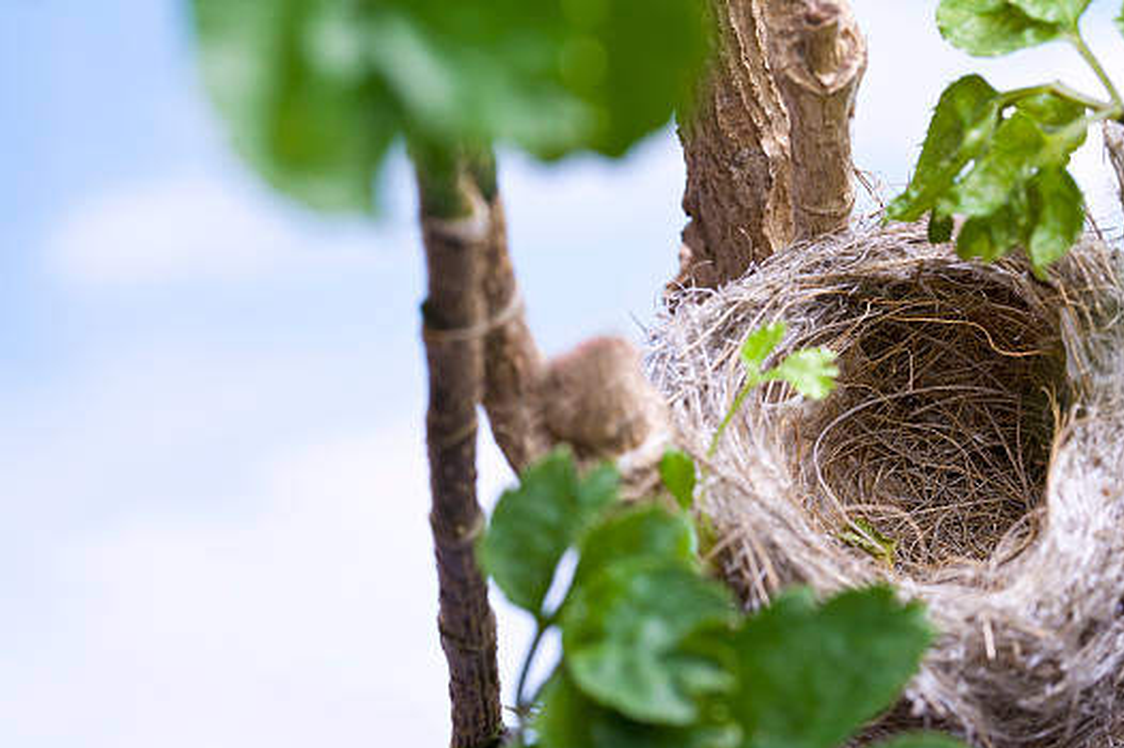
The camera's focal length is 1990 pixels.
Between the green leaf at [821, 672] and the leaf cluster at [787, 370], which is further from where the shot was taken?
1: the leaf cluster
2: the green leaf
1
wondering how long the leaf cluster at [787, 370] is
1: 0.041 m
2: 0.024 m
2
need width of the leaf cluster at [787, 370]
0.013 m
